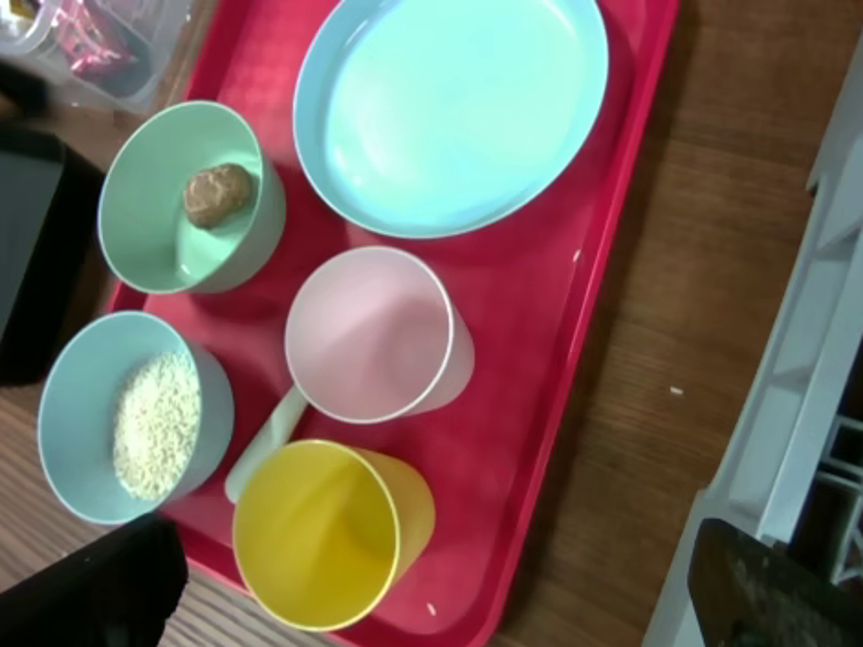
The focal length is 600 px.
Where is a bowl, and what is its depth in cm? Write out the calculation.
Position in the image: (125, 338)
Edges: (41, 454), (222, 369)
Apparent span = √((222 - 41)² + (454 - 369)²) = 200 px
Real span ≈ 11.8 cm
Distance = focal length · real span / apparent span = 600 · 11.8 / 200 = 35.4 cm
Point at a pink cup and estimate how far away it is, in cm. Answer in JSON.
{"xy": [376, 332], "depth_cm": 25.4}
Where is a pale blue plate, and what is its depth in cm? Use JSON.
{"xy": [449, 92], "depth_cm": 35.3}
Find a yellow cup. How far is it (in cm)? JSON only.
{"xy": [336, 514], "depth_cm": 31.5}
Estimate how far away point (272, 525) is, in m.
0.271
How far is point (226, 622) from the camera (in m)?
0.342
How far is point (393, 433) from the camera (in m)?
0.327
